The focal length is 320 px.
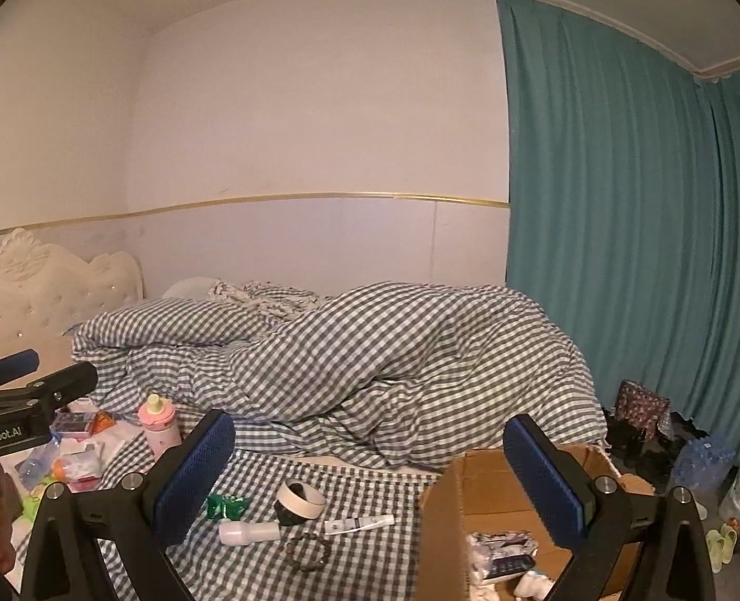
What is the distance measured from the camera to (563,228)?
4.311 feet

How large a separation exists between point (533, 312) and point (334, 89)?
126.9 centimetres

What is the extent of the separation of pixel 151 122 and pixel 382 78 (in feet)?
4.396

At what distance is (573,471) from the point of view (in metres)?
0.069

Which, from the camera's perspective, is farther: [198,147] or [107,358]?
[198,147]

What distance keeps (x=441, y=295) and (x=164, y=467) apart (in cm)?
61.2

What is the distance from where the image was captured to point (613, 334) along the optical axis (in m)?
1.419

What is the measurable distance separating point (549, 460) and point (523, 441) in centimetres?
1.5

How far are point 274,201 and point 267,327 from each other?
813 mm

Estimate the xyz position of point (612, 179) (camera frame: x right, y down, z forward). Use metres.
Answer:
(1.218, -0.632, 1.214)

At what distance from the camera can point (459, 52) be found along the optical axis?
3.732 feet

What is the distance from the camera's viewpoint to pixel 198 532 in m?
0.378

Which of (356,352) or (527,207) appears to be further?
(527,207)

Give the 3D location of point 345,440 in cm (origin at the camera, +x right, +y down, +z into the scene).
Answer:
(-5.3, 29.5, 64.0)

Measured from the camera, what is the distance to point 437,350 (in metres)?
0.627

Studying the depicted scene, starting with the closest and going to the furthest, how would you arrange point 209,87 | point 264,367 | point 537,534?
point 537,534, point 264,367, point 209,87

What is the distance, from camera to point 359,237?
139.8cm

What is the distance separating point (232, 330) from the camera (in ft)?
2.483

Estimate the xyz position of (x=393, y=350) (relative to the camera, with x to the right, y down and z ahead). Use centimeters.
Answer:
(4.3, 8.9, 57.3)

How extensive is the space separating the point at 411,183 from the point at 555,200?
689 mm

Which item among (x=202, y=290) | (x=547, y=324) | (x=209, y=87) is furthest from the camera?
(x=209, y=87)

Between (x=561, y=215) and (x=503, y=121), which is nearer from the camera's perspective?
(x=503, y=121)

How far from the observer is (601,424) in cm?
55.4
